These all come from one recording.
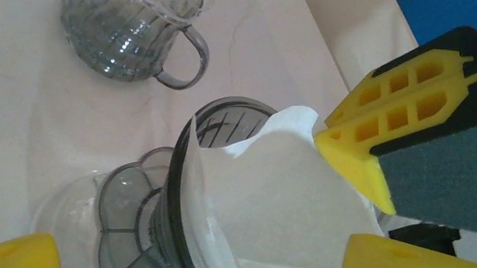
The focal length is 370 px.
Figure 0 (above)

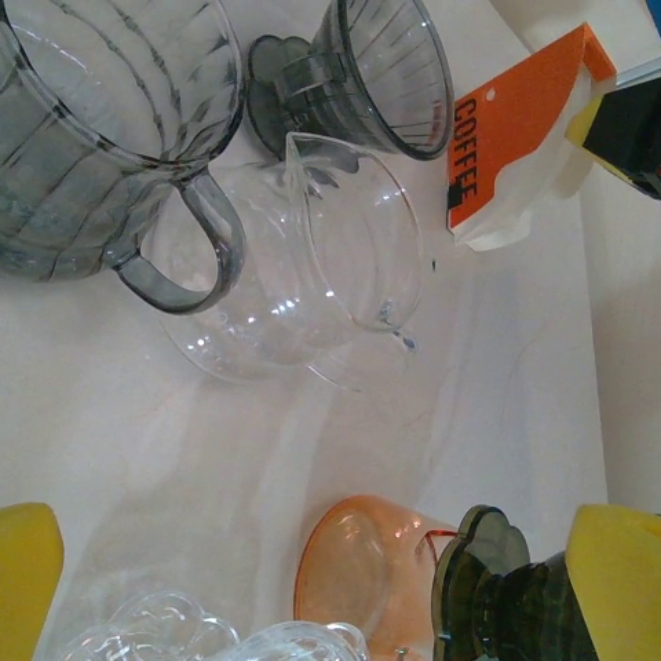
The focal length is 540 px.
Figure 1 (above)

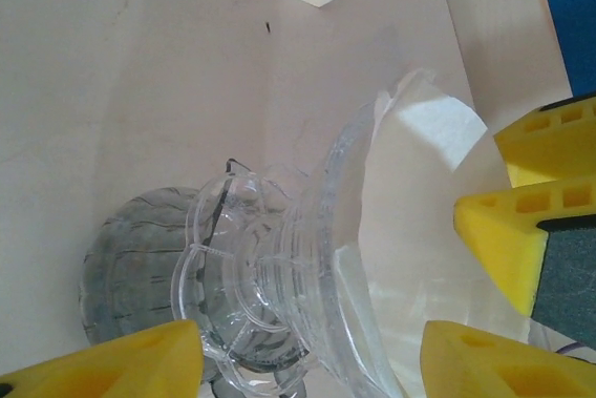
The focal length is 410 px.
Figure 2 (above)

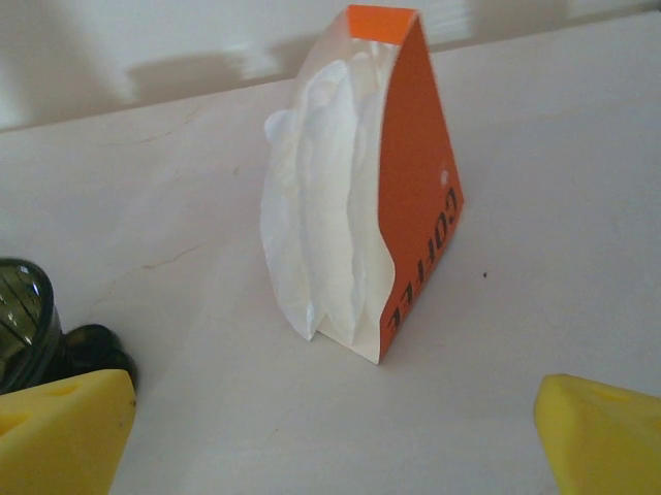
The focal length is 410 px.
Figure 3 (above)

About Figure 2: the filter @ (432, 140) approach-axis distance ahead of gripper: 66mm
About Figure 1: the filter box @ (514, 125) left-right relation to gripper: right
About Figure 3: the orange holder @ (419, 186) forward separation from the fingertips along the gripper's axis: 125mm
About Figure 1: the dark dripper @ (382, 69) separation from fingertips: 301mm
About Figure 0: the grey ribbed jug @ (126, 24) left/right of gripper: left
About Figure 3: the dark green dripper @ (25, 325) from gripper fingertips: 201mm
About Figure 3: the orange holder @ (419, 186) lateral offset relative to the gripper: 42mm right
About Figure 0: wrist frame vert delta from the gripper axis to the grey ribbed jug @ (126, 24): 13mm up
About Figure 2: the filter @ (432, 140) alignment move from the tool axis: 42mm right, 25mm up
